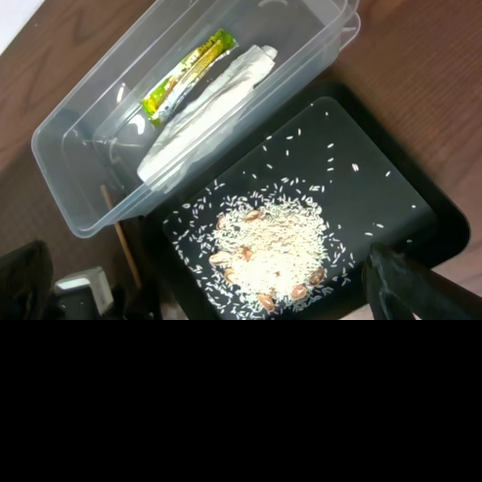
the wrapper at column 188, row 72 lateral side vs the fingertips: left
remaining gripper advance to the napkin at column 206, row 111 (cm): 25.9
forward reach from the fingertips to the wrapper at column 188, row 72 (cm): 28.6
